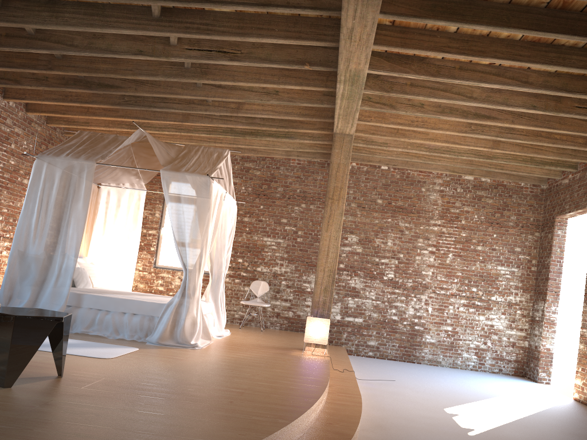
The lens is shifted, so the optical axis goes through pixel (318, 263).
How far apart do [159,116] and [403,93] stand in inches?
158

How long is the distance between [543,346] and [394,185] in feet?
13.1

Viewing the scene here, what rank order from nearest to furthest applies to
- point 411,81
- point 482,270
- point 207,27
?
1. point 207,27
2. point 411,81
3. point 482,270

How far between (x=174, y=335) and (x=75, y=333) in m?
1.23

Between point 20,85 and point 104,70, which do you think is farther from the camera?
point 20,85

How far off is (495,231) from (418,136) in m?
2.89

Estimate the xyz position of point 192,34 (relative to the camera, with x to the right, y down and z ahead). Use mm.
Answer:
(-1283, -2309, 5094)

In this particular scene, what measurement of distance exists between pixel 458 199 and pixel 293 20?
5.65 metres

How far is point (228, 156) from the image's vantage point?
7.24 m

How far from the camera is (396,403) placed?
230 inches

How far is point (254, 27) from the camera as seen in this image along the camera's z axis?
5085 millimetres

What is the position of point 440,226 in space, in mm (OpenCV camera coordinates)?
(2343, -726, 9735)

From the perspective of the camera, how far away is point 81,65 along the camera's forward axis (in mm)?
6282

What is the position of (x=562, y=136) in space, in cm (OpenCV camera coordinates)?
(355, -186, 737)

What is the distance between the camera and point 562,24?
4.46 m

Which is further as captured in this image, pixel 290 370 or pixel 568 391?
pixel 568 391

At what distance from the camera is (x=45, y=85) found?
271 inches

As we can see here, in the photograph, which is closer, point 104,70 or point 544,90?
point 544,90

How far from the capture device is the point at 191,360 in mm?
5284

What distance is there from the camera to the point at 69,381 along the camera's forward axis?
3764 mm

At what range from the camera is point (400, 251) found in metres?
9.72

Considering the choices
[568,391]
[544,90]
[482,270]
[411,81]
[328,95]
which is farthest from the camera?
[568,391]

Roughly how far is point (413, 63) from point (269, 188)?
468 cm
